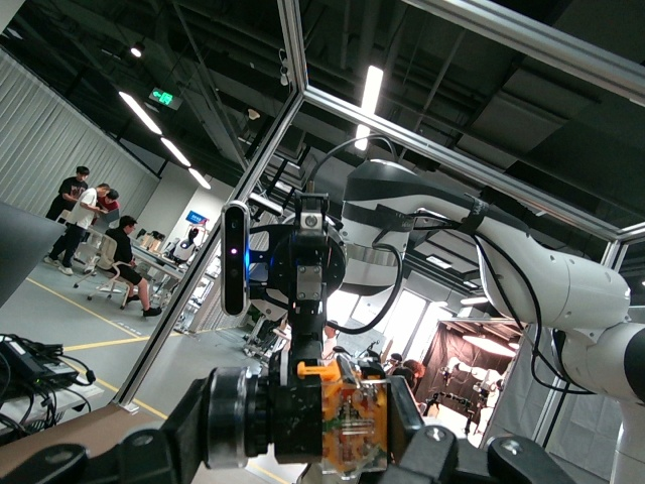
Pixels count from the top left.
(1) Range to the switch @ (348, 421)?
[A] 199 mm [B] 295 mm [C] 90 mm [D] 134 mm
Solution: D
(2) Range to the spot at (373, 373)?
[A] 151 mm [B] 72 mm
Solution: A
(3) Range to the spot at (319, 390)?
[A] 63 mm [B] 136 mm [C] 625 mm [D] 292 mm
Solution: B
